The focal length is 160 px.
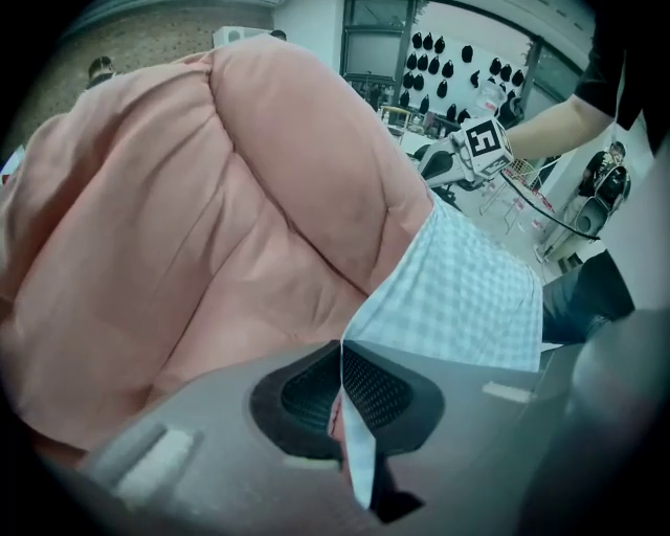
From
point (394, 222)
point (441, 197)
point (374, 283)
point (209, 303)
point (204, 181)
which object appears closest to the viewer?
point (204, 181)

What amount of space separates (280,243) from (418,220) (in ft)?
0.64

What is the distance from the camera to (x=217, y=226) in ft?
0.42

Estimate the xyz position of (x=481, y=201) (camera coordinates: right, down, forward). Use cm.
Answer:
(181.6, -77.6, 153.3)

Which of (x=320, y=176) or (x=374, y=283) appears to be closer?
(x=320, y=176)

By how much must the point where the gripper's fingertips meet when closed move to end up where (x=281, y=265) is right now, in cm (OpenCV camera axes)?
(-7.9, -5.0, 8.0)

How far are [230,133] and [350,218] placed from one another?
0.18 m

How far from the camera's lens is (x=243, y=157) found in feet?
0.49

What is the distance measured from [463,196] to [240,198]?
225.5 centimetres

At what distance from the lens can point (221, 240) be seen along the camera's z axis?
135 mm

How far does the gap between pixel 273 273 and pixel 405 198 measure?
20.2 centimetres

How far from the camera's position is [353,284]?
27.9 centimetres

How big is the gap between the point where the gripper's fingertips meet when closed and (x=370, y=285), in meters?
0.19

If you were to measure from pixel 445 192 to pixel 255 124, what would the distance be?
169.7 cm

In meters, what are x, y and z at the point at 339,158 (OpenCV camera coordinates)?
(0.001, -0.122, 0.166)

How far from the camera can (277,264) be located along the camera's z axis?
0.615ft

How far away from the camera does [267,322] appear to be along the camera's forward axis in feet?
0.59

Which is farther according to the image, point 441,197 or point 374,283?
point 441,197

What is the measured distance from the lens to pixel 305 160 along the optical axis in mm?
161

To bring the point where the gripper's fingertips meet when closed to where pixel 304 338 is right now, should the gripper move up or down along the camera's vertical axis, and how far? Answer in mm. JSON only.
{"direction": "down", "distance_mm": 62}

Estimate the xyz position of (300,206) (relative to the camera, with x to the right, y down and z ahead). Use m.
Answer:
(-0.048, -0.071, 0.193)

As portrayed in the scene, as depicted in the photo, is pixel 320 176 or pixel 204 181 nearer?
pixel 204 181

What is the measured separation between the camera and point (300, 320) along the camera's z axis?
0.702 ft

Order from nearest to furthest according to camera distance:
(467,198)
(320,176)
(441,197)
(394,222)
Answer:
(320,176) → (394,222) → (441,197) → (467,198)

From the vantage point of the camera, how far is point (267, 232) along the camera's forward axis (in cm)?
18.0

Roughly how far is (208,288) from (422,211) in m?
0.28

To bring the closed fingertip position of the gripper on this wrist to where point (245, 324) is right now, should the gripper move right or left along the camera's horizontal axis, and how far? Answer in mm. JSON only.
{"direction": "left", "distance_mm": 115}
